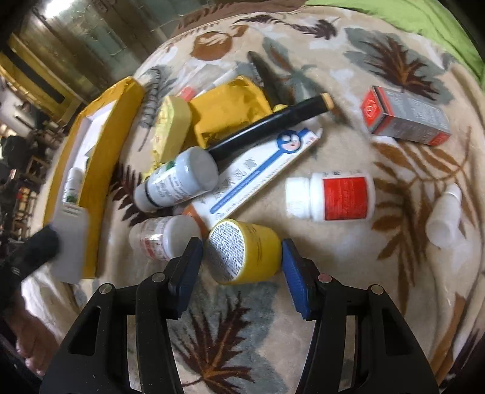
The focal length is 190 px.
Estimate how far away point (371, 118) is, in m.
0.101
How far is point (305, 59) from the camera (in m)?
0.146
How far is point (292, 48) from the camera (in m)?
0.183
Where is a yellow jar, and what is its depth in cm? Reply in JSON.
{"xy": [241, 252], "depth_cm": 9.7}
